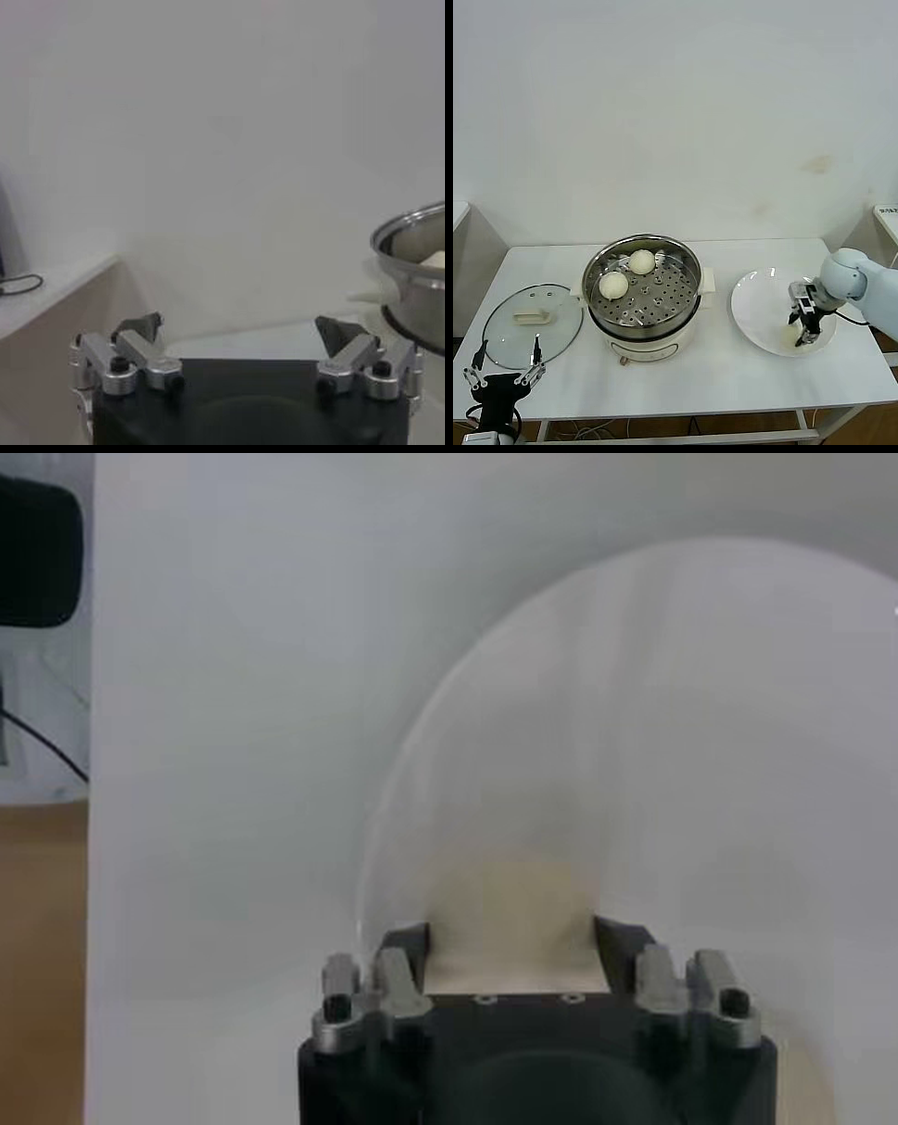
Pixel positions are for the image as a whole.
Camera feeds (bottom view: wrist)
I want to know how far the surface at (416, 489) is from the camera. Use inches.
10.3 in
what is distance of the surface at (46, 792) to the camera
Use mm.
824 mm
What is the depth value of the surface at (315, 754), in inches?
10.2 in
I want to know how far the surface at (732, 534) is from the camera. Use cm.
26.5 cm
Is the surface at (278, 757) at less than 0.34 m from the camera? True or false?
true
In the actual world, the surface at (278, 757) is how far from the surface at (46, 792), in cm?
73.0 cm
